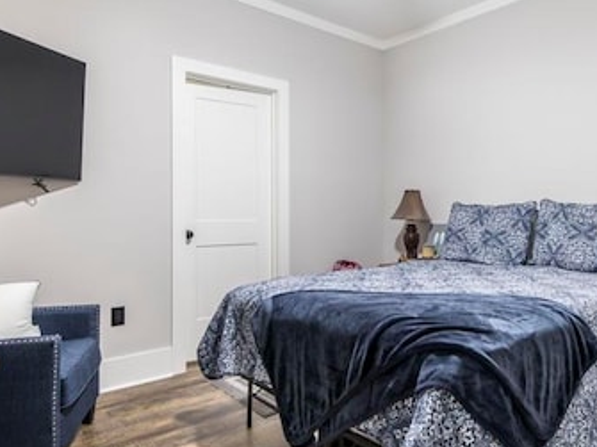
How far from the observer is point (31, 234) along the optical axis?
3.01m

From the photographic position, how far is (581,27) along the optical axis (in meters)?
2.82

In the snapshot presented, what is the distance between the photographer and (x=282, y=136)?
12.8 feet

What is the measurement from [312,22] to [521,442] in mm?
3676

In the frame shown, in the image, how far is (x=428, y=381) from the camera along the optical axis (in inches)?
47.5

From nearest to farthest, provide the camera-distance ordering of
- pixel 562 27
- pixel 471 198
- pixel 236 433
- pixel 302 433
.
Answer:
pixel 302 433 < pixel 236 433 < pixel 562 27 < pixel 471 198

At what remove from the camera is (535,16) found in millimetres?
3100

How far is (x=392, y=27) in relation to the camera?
410 cm

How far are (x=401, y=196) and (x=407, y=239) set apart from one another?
24.0 inches

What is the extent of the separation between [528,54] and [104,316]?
334cm

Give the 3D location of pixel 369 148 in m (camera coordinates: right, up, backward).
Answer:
(0.70, 0.71, -4.41)

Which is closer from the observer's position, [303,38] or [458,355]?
[458,355]

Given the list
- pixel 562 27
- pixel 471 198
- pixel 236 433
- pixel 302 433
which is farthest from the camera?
pixel 471 198

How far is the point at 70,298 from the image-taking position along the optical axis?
123 inches

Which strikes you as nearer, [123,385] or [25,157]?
[25,157]

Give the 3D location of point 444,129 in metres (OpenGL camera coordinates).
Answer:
(1.26, 0.81, -3.84)

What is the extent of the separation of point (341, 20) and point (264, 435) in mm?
3257

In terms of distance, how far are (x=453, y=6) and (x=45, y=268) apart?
3.33 metres

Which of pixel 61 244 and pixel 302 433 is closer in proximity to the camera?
pixel 302 433

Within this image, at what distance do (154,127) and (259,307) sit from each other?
1.74 meters

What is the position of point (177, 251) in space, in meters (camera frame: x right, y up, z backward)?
(-0.78, -0.19, -3.49)

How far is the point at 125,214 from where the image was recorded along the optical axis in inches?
130

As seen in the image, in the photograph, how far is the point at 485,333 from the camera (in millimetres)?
1303
